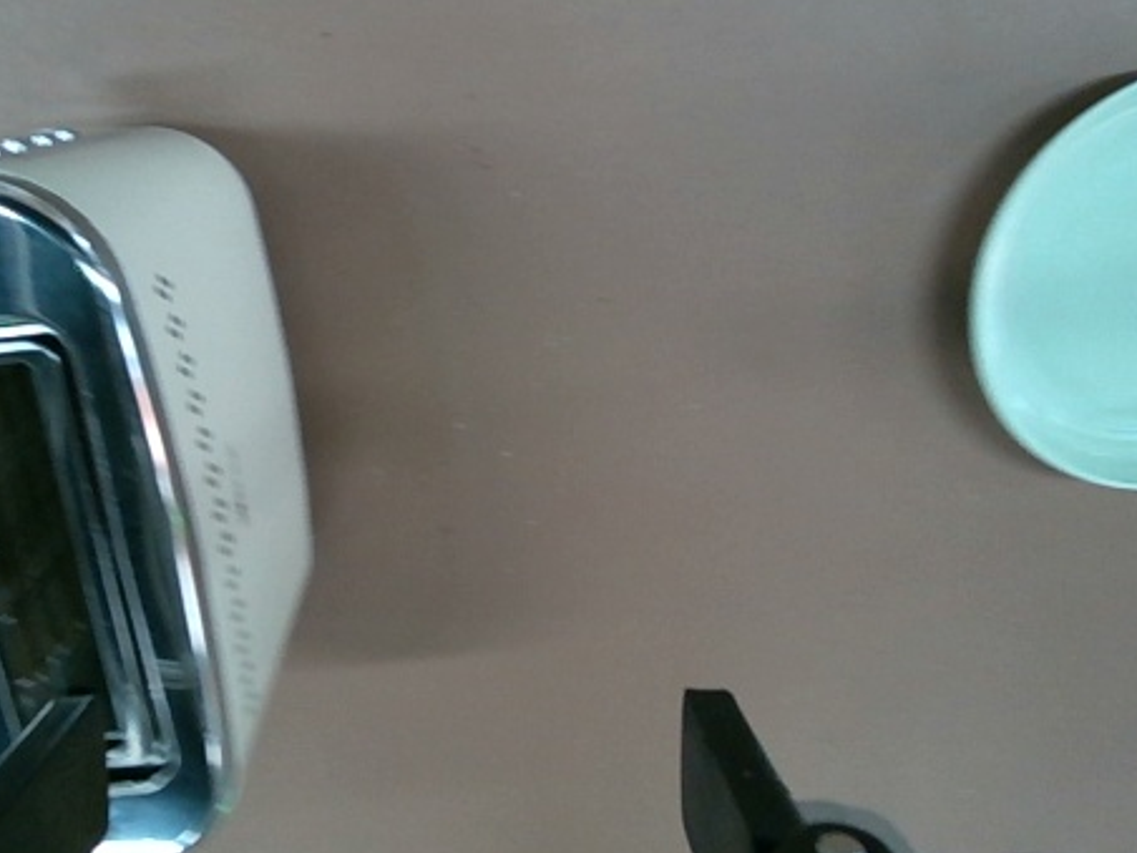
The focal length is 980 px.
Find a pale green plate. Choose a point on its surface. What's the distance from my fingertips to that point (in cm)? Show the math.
Where the fingertips would meet: pixel (399, 716), depth ≈ 16.4 cm
Pale green plate: pixel (1115, 280), depth ≈ 44.5 cm
Ahead = object depth - fingertip depth = 44.5 - 16.4 = 28.1 cm
Right of the fingertips ≈ 31.2 cm
Down from the fingertips ≈ -9.3 cm
Straight-line distance = sqrt(ahead^2 + right^2 + down^2) = sqrt(28.1^2 + 31.2^2 + (-9.3)^2) = 43.0 cm
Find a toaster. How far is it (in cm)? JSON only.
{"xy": [46, 305], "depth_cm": 27.5}
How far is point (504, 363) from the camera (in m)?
0.471
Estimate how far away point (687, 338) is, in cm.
46.5
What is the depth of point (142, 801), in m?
0.330
